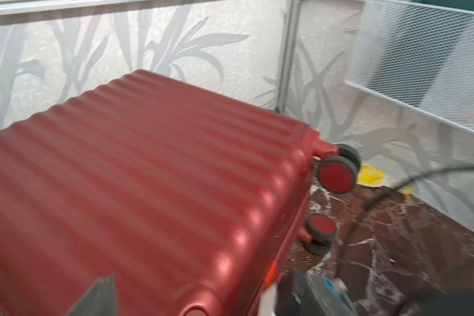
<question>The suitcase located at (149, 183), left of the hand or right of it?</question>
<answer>Confirmed: left.</answer>
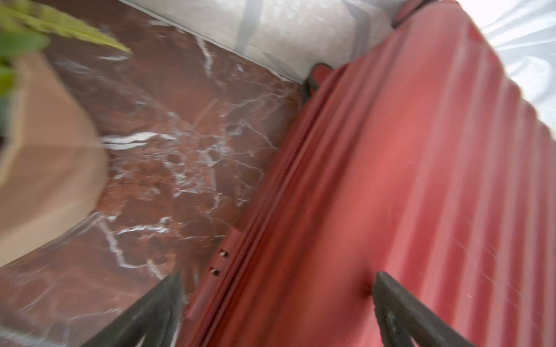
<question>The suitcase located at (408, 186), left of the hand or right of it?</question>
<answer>Confirmed: right.</answer>
